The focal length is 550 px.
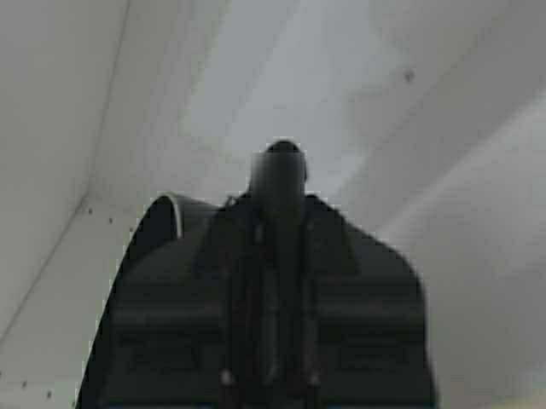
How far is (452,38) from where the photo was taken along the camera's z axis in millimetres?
413

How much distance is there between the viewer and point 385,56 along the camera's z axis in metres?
0.443

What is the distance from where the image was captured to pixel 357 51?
44.9 cm

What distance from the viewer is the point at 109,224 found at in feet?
2.467

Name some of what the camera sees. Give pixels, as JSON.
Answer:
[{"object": "pot", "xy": [157, 228]}]

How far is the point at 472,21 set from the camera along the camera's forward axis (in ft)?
1.329
